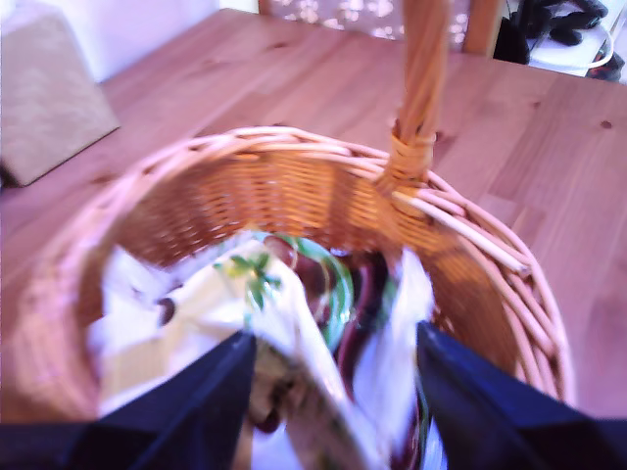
Question: Ranking the surface at <217, 111> and the surface at <265, 216> by distance from the camera, which comes out farther?
A: the surface at <265, 216>
B: the surface at <217, 111>
Answer: B

Question: Tell me by how much the surface at <594, 212> is farther from the camera than the surface at <37, 304>.
A: 6.0 inches
B: 9.0 inches
Answer: A

Question: I'm trying to figure out if the surface at <122, 157> or the surface at <488, 415> is closer to the camera. Which?
A: the surface at <488, 415>
B: the surface at <122, 157>
Answer: A

Question: distance the surface at <470, 169> and the surface at <122, 157>
A: 12.7 inches
B: 25.5 inches
Answer: A

Question: Depth to the surface at <470, 169>, please.
A: 14.6 inches
B: 21.7 inches
Answer: A

Question: What's the 3D distance the surface at <37, 304> to the surface at <265, 216>?
A: 10.5 inches
B: 4.9 inches
C: 22.8 inches
D: 49.3 inches
Answer: B

